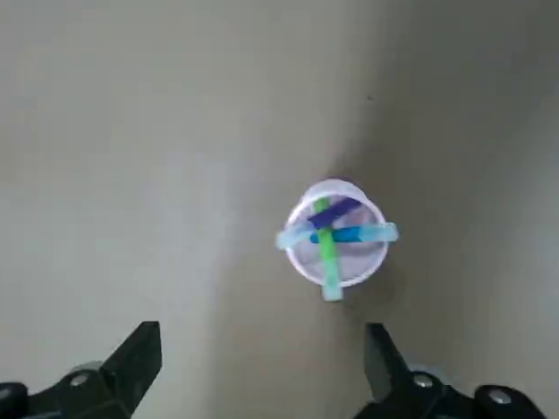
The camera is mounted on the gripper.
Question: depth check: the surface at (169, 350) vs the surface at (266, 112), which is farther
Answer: surface at (169, 350)

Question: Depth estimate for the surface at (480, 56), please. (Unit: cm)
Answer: 33.8

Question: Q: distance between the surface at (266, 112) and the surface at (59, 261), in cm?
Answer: 33.5

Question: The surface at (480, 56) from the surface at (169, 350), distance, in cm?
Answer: 50.0

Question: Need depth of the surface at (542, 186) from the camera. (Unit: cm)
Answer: 35.5

